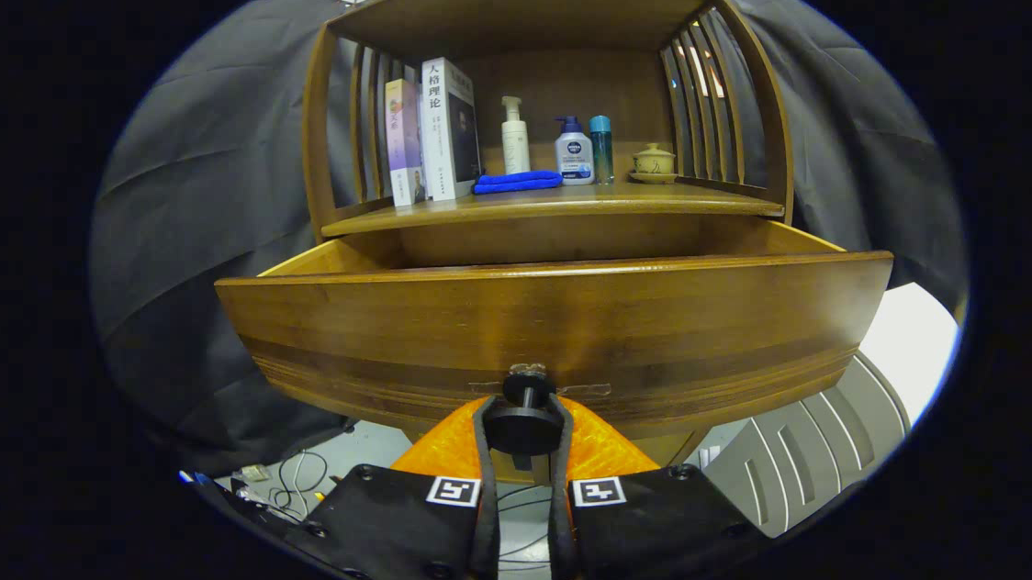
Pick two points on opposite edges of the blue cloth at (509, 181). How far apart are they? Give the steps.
Physical size ≈ 13.2 cm
Opposite edges: (475, 185), (562, 177)
Size in the image = sqrt((562 - 475)^2 + (185 - 177)^2) = 87 px
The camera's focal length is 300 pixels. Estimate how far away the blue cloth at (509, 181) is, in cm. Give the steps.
Depth = focal length * physical size / size in the image = 300 * 13.2 / 87 = 45.5 cm
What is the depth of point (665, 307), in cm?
11.5
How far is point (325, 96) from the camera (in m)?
0.245
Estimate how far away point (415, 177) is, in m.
0.406
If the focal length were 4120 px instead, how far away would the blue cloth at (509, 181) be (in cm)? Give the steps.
Depth = focal length * physical size / size in the image = 4120 * 13.2 / 87 = 625.1 cm
